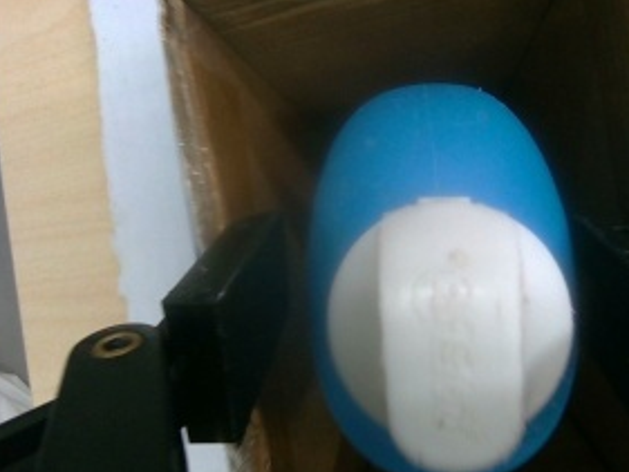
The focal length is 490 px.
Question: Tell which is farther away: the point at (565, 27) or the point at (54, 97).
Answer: The point at (54, 97)

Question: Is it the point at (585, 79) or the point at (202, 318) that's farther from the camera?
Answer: The point at (585, 79)

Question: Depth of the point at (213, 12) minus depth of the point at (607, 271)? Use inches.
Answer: 1.4 in

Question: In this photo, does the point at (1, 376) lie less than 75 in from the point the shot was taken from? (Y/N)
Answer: Y

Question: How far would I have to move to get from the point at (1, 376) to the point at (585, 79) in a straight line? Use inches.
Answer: 49.8 in

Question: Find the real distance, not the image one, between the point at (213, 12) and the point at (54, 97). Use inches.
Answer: 10.3 in

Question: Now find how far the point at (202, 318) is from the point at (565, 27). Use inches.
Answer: 4.6 in

